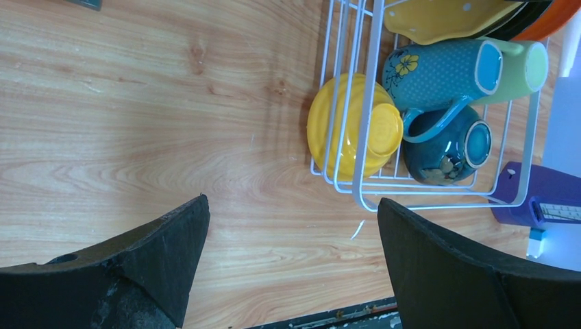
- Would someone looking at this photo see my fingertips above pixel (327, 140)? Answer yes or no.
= no
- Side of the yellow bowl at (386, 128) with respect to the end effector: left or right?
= right
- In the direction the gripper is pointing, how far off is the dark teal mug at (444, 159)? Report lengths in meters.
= 0.156
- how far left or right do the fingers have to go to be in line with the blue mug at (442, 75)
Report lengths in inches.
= 6.0 right
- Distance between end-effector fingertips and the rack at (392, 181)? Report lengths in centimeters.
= 31.2
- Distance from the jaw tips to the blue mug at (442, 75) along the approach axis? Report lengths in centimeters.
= 18.5
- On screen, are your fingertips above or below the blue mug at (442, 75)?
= below
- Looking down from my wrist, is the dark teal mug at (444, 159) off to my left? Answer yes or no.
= no
